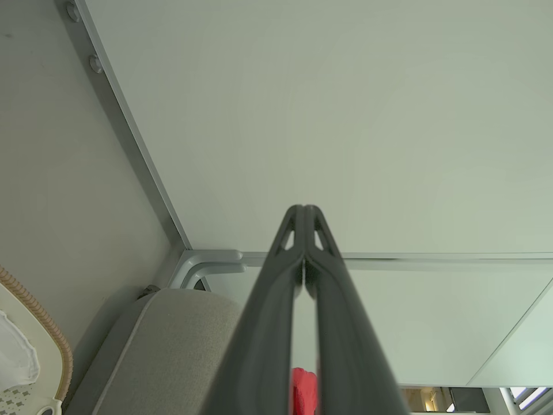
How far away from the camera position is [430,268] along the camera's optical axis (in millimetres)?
793

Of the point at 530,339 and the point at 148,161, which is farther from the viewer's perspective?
the point at 530,339

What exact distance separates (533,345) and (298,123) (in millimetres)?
1229

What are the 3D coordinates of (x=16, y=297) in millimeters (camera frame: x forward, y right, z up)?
(350, -318, -110)

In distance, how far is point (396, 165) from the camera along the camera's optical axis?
617 mm

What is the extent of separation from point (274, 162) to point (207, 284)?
551 mm

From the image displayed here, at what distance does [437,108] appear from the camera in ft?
1.714

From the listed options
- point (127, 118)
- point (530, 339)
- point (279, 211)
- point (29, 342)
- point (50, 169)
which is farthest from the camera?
point (530, 339)

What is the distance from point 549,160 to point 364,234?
1.459ft

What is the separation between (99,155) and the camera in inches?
25.43

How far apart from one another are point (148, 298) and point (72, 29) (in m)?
0.616

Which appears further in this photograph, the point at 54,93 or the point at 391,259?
the point at 391,259

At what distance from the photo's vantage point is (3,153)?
45.3cm

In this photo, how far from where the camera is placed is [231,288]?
39.30 inches

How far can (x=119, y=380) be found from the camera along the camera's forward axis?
0.546m

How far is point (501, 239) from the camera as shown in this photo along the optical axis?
0.700 m

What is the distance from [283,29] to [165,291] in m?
0.639

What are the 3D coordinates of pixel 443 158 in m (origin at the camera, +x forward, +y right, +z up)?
(0.585, 0.366, 0.108)

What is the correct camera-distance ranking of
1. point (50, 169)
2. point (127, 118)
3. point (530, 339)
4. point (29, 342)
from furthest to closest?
point (530, 339)
point (127, 118)
point (50, 169)
point (29, 342)

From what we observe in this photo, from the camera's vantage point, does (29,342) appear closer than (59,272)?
Yes

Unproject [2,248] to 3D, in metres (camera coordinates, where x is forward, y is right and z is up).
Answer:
(0.451, -0.434, -0.065)

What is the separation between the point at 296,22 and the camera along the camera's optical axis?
47.5 centimetres

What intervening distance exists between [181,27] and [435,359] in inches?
55.79
